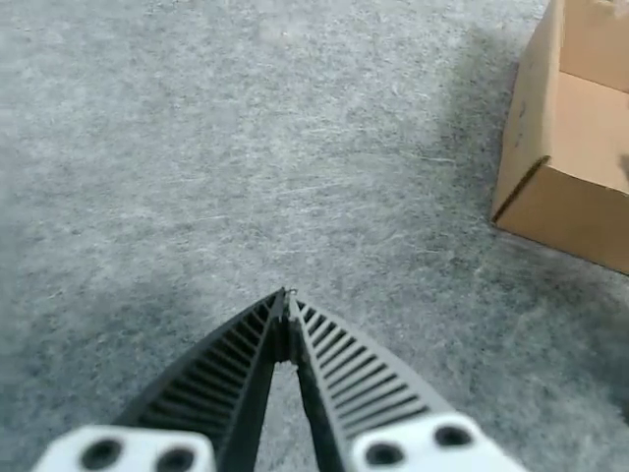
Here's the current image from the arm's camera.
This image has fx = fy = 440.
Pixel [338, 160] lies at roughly 241 mm from the camera.
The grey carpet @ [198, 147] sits 238 mm from the camera.
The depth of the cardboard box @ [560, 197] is 194 mm.
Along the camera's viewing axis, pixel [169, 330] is 182 mm out.
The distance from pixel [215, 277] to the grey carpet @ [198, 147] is 79 mm.
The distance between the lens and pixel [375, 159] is 243 mm.
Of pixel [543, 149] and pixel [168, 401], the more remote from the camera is pixel [543, 149].
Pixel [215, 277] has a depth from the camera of 197 mm.
